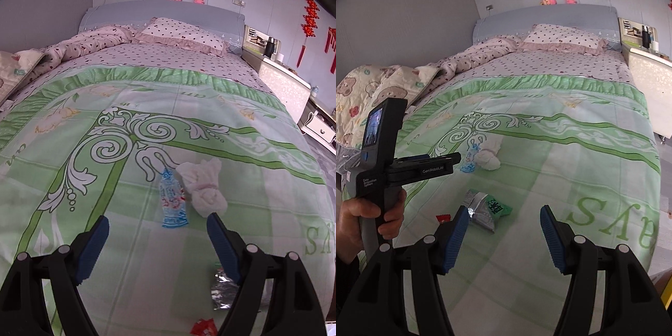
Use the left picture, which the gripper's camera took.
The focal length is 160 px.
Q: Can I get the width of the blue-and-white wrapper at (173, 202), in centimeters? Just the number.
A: 2.8
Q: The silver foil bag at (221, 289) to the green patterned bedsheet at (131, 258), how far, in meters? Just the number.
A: 0.104
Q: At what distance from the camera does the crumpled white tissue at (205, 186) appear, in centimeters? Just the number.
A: 17.5
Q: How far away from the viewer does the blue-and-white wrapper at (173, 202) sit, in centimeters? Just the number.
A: 18.2
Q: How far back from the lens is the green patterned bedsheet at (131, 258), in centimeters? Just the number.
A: 15.0
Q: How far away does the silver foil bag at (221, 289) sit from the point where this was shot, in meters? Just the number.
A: 0.129
